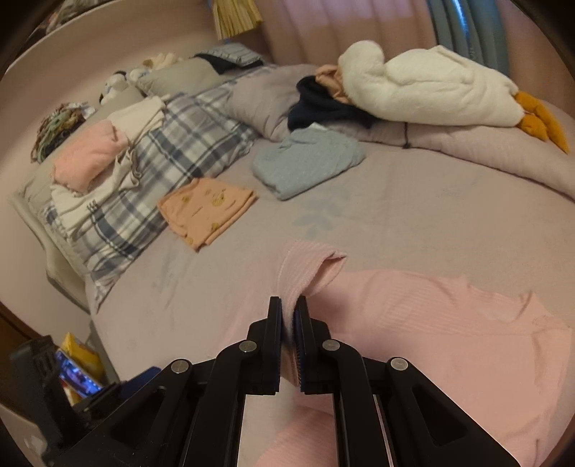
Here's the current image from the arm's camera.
Is the point at (284, 407) nearer than 0.5 meters to the camera or not? Reply YES or NO.
=> YES
Is the point at (376, 78) nearer than 0.24 meters to the camera or not? Reply YES or NO.
=> NO
Is the point at (101, 310) nearer than 0.83 meters to the camera or not? Reply YES or NO.
=> YES
